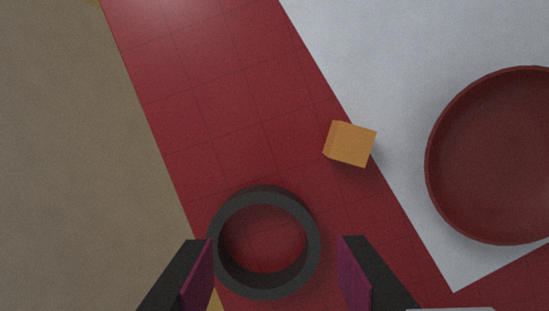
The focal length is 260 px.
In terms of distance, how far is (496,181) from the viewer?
9.01 inches

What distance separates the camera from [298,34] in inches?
8.63

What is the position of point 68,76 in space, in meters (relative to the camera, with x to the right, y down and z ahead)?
(-0.422, -0.161, 0.543)

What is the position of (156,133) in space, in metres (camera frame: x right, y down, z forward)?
(-0.103, -0.019, 0.233)

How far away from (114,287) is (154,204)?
0.786 ft

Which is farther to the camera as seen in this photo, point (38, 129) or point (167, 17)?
point (38, 129)

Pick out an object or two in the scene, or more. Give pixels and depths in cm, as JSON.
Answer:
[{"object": "bowl", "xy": [494, 158], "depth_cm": 22.6}, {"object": "block", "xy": [349, 143], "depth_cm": 20.1}]

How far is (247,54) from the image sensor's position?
22.2 centimetres

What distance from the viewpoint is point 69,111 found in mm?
514

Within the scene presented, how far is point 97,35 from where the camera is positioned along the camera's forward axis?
0.69m

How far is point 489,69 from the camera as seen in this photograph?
22.0cm

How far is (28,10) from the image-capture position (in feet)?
1.63

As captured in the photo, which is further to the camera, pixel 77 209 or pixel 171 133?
pixel 77 209

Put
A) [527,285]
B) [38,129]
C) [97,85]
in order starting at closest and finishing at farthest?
[527,285] → [38,129] → [97,85]

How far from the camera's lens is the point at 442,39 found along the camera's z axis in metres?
0.22

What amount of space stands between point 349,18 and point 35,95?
0.53 m

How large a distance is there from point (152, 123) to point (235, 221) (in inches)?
4.50

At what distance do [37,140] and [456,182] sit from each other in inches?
22.75
